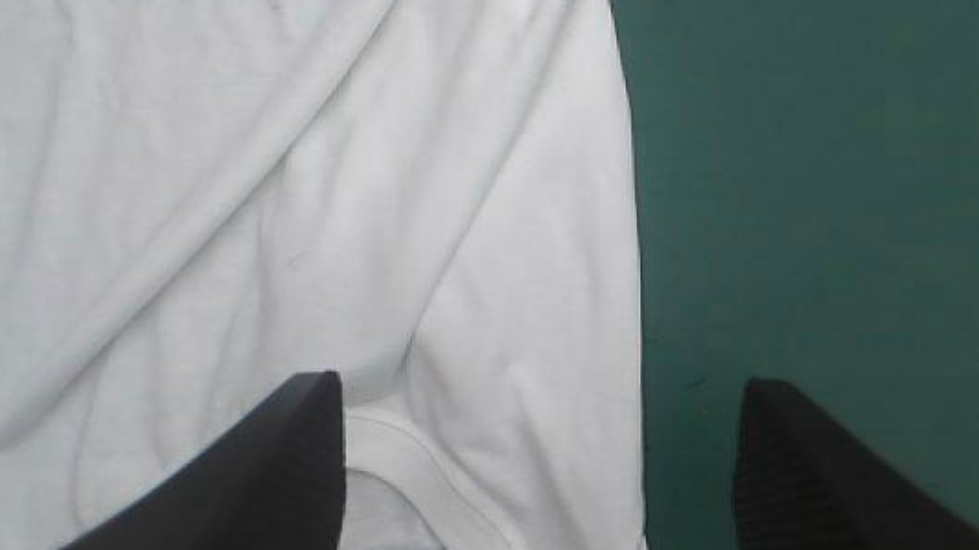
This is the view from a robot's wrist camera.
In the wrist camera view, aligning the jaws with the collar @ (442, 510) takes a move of 3.5 cm to the left and 16.1 cm down.
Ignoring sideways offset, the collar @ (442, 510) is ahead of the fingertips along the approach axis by 18.1 cm.
